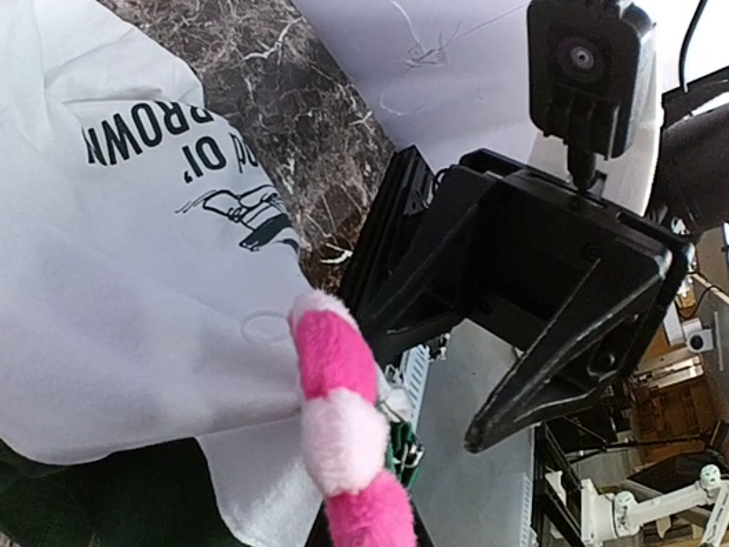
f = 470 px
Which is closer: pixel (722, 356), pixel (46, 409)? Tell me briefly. Pixel (46, 409) sits closer.
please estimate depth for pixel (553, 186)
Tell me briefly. 0.173 meters.
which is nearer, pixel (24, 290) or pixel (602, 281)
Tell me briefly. Pixel (602, 281).
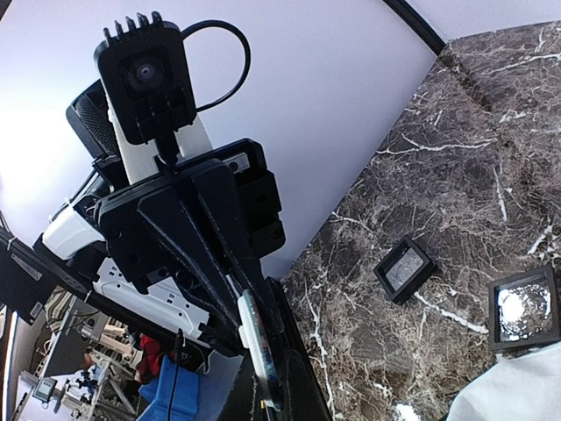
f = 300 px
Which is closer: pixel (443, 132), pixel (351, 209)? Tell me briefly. Pixel (443, 132) sits closer.
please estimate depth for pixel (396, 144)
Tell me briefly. 0.550 meters.
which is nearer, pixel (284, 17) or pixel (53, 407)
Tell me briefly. Pixel (284, 17).
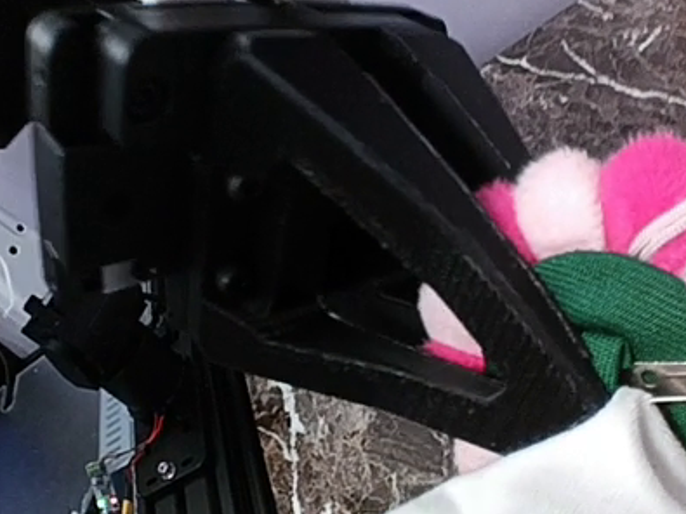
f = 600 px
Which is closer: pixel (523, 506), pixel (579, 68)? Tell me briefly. Pixel (523, 506) sits closer.
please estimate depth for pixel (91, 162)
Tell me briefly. 0.093 meters.
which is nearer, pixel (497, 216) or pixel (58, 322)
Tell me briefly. Pixel (497, 216).
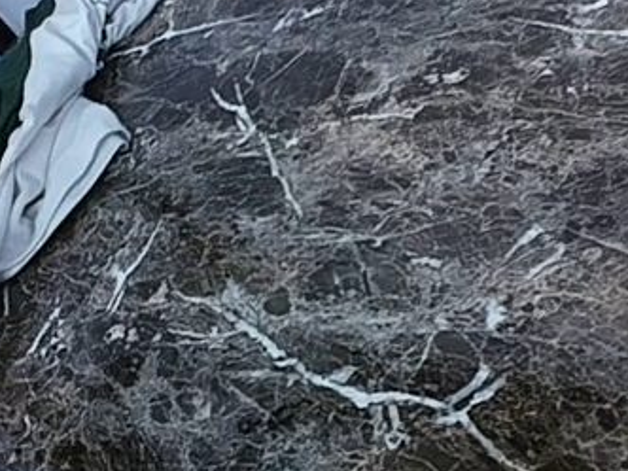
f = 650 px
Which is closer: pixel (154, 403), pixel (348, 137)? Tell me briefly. Pixel (154, 403) sits closer.
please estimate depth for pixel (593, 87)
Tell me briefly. 0.329 meters.
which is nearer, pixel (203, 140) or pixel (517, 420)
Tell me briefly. Pixel (517, 420).
